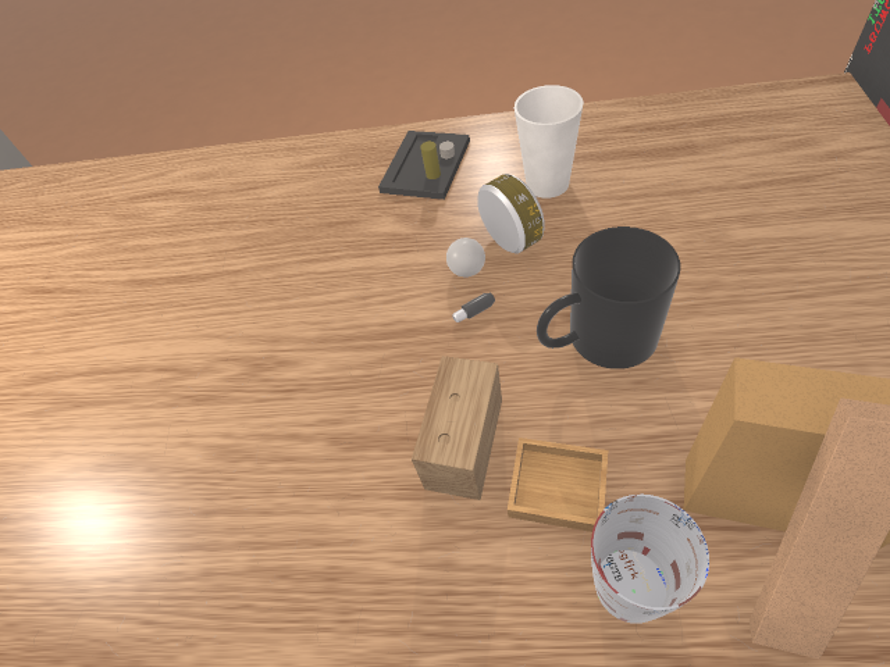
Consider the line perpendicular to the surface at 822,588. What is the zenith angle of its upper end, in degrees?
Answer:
66
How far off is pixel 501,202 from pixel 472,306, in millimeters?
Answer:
115
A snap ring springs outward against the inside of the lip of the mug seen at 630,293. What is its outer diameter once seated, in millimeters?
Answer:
87
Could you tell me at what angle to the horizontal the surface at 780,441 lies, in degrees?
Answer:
90
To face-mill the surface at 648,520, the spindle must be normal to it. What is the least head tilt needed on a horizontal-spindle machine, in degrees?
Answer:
5
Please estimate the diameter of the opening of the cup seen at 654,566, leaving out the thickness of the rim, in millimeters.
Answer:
69
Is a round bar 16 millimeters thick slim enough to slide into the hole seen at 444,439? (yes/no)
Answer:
no
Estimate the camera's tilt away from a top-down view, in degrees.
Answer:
37
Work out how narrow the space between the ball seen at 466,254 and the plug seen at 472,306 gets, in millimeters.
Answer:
29
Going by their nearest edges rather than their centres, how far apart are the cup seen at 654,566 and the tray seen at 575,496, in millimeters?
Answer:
15
